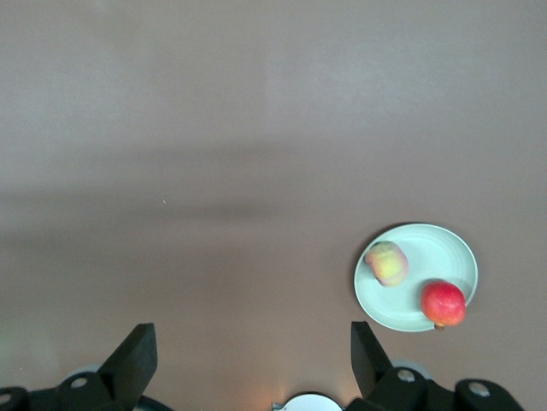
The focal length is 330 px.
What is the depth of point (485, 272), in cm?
62.7
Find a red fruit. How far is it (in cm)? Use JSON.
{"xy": [443, 300], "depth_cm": 58.2}
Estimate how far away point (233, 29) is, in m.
0.552
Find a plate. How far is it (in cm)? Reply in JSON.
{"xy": [438, 254], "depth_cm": 62.3}
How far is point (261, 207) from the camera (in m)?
0.634
